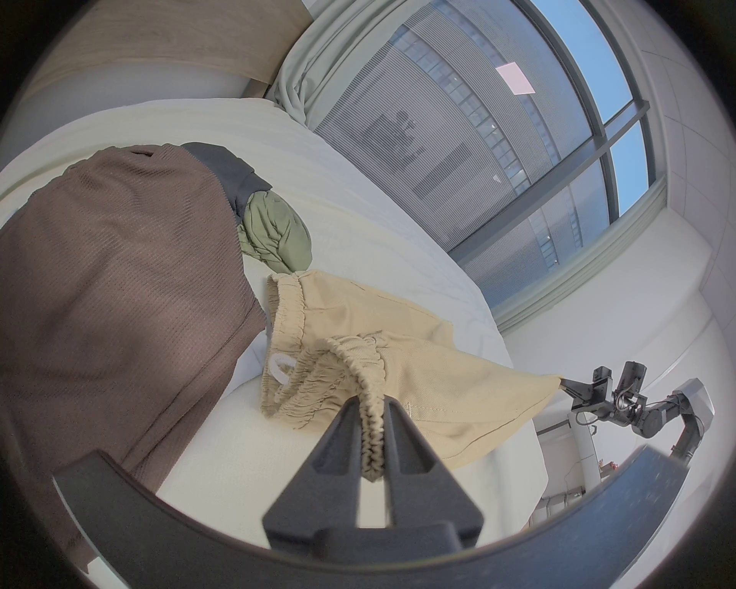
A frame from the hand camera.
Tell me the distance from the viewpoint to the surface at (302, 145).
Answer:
560 mm
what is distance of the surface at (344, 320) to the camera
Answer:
216 mm
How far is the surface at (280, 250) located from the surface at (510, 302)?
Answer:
1965 mm
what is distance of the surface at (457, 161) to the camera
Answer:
1029 mm
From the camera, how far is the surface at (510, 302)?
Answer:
1585 mm
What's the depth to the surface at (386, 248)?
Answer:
530 mm
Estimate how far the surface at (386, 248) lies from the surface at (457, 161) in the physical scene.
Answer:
1001 mm
